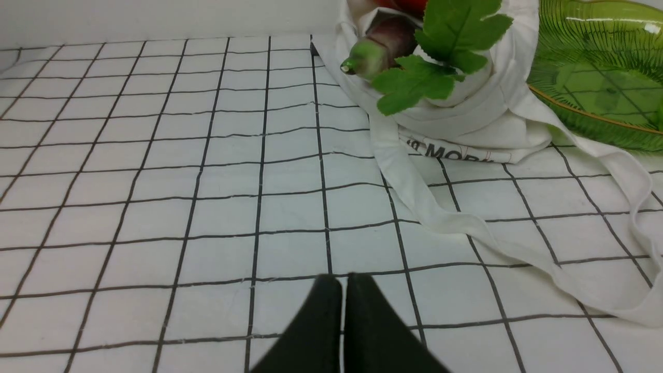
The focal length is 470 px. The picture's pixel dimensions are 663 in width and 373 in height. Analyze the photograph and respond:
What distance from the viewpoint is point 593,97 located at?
0.432 m

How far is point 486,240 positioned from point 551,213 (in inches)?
2.41

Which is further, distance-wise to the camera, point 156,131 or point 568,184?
point 156,131

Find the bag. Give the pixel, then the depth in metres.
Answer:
(466, 113), 0.346 metres

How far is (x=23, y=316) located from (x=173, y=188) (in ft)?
0.412

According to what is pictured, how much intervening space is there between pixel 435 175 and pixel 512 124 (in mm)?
70

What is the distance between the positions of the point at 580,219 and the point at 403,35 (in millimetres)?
183

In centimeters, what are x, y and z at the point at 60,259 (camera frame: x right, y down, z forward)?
(-17.6, 4.3, 30.2)

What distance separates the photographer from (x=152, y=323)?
0.269 metres

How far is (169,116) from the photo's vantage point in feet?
1.392

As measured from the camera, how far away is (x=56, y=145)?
39.3cm

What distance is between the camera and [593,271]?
0.967 feet

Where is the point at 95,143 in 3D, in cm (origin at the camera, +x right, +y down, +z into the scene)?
(-20.0, -4.1, 39.5)

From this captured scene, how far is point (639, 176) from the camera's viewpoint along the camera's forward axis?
33.3 centimetres

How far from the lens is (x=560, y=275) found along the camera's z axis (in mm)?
289

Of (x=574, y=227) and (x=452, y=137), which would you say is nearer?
(x=574, y=227)

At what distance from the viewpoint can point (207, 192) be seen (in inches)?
13.73

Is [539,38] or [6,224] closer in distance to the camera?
[6,224]
